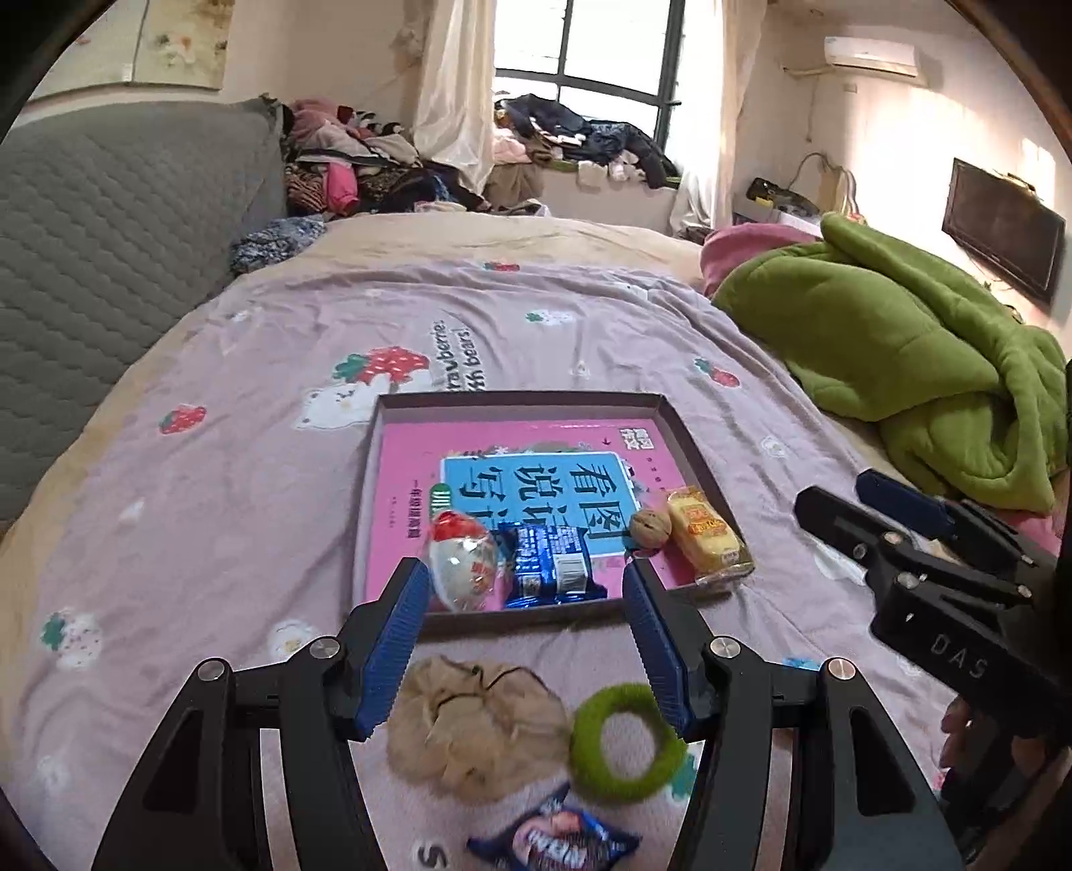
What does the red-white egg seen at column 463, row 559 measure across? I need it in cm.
4.8cm
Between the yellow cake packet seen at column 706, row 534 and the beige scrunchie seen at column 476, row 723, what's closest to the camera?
The beige scrunchie
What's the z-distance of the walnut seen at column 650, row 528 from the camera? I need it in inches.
12.3in
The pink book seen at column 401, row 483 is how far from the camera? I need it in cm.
34.7cm
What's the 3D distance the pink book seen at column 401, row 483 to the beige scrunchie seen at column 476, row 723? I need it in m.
0.219m
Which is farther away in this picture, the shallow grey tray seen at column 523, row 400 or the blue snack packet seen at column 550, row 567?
The shallow grey tray
